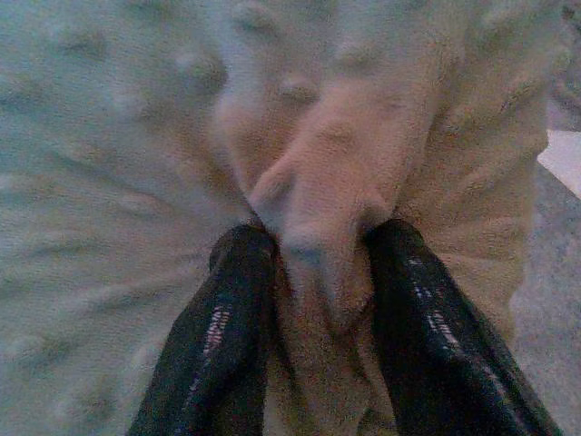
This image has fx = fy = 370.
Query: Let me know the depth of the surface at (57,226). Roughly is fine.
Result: 0.09 m.
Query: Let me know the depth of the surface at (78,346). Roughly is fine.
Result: 0.09 m.
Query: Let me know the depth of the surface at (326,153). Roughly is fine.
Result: 0.08 m.
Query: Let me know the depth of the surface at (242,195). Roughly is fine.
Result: 0.09 m.
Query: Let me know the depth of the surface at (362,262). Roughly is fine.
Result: 0.08 m.
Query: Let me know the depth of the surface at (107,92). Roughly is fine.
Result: 0.09 m.
